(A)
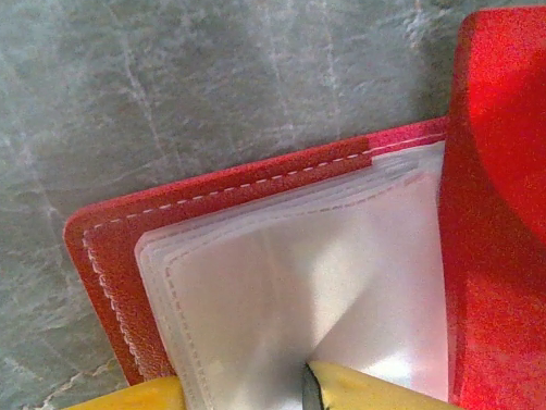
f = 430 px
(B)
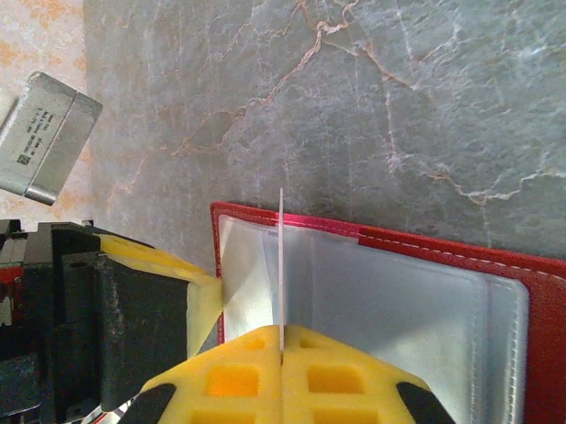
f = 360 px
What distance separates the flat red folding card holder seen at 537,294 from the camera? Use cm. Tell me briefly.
It's 7.4 cm away.
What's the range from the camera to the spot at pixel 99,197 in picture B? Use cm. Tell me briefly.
Estimated at 45.8 cm.
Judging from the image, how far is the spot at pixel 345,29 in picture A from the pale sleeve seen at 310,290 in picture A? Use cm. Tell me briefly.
Around 4.7 cm, point to point.
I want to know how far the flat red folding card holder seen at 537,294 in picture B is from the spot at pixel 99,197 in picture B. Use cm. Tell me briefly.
Best guess: 48.2 cm.
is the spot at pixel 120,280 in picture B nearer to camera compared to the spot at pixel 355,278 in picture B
No.
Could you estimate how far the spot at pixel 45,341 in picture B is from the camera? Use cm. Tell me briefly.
I'd estimate 12.5 cm.
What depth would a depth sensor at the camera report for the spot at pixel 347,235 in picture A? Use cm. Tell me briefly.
The camera is 8.2 cm from the spot at pixel 347,235 in picture A.
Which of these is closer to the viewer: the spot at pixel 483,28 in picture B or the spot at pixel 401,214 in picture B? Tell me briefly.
The spot at pixel 483,28 in picture B is nearer.
